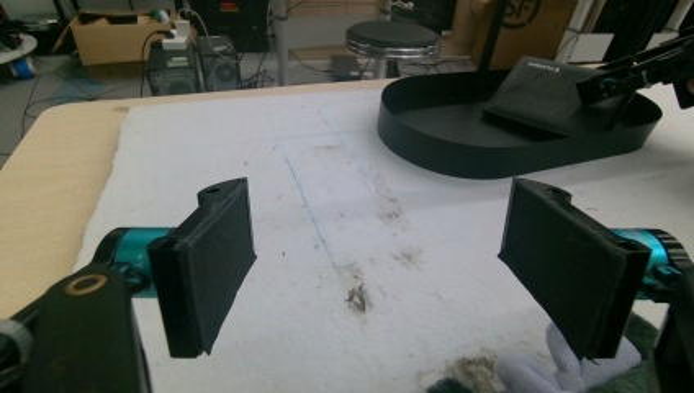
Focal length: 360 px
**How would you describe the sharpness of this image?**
The image is somewhat soft, with fine details lacking crispness.

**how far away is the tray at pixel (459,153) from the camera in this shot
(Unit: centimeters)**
27.3

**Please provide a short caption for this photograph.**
Open robotic gripper above a worn white work surface

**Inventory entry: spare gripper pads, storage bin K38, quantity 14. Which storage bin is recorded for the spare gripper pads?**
The spare gripper pads are recorded in storage bin K38.

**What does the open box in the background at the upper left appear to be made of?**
Brown cardboard

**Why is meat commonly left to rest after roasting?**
Resting allows the juices to redistribute, so that less liquid is lost when the meat is carved.

